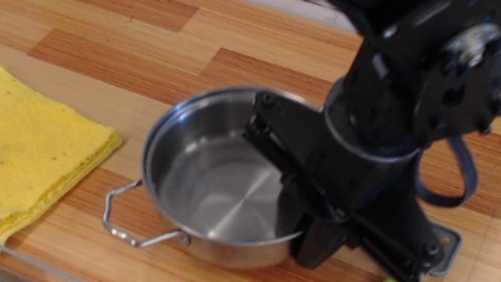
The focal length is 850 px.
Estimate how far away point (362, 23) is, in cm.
22.6
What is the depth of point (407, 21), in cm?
22.9
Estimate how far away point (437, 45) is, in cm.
24.6
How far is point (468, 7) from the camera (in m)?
0.234
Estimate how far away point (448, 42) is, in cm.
24.6
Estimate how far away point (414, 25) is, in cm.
23.2
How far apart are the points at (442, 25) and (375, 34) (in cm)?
2.2
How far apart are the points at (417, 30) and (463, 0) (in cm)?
1.4
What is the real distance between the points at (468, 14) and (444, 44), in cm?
1.3
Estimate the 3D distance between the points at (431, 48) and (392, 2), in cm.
2.4
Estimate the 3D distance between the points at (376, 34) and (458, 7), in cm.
2.4
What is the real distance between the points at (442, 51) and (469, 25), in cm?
1.1
